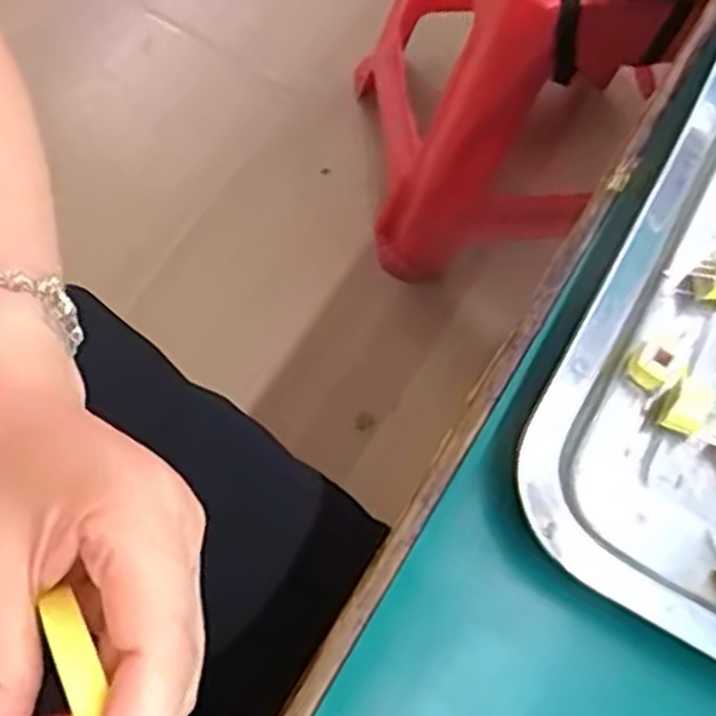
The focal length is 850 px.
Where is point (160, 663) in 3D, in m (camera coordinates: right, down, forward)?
(-0.044, 0.069, 0.186)

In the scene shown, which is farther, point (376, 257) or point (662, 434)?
point (376, 257)

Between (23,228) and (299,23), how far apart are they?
45.35 inches

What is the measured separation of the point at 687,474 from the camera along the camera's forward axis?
0.995 ft

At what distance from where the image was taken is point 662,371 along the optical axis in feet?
1.004

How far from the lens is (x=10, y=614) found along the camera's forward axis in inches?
8.00

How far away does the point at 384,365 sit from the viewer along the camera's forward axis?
3.544 feet

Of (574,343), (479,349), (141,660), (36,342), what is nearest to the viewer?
(141,660)

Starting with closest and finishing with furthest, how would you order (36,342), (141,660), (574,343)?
(141,660) → (36,342) → (574,343)

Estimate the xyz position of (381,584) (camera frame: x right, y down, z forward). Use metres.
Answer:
(0.007, 0.075, 0.284)

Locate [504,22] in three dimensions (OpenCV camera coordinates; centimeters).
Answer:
(13.4, -31.5, 82.8)

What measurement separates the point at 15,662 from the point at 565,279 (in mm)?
232

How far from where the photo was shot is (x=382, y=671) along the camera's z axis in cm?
26.9

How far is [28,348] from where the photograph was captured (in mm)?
256

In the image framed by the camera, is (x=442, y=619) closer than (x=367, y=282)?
Yes

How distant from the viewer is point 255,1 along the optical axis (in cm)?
141.5

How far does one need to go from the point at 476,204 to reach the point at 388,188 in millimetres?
126

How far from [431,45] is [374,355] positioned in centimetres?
46.3

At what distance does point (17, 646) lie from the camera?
202 millimetres

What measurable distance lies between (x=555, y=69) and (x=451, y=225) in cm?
26.5

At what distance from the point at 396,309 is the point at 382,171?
18.4 centimetres

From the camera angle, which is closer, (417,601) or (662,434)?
(417,601)

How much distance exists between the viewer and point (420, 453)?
1054 mm
